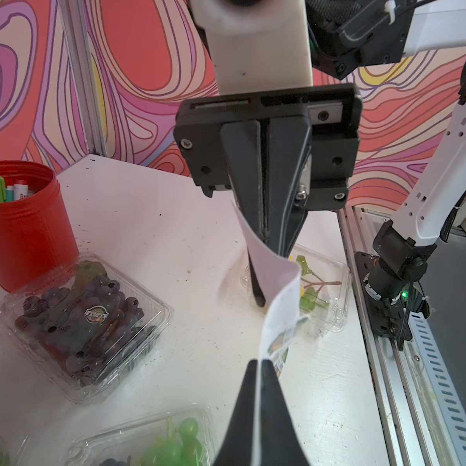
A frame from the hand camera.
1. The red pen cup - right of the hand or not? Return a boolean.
False
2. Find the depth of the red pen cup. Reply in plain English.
Looks like 0.339 metres.
